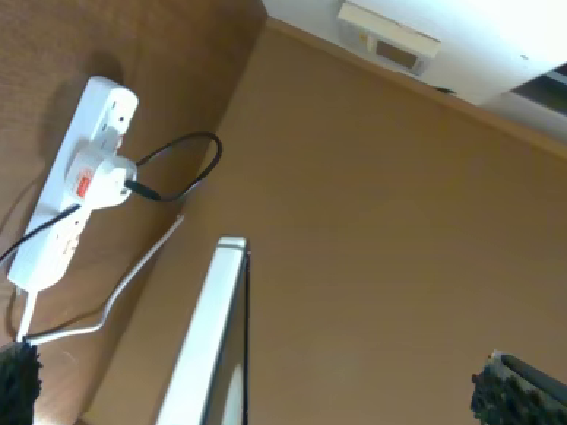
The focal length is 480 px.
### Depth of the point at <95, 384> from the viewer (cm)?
The point at <95, 384> is at a depth of 84.4 cm.

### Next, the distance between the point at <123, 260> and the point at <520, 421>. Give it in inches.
The distance separating the point at <123, 260> and the point at <520, 421> is roughly 25.8 in.

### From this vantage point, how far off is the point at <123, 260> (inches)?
The point at <123, 260> is at a depth of 26.8 in.

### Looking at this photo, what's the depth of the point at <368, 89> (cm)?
In camera coordinates, the point at <368, 89> has a depth of 75.7 cm.

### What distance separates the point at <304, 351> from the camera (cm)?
The depth of the point at <304, 351> is 78.6 cm.

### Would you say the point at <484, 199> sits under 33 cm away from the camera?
no

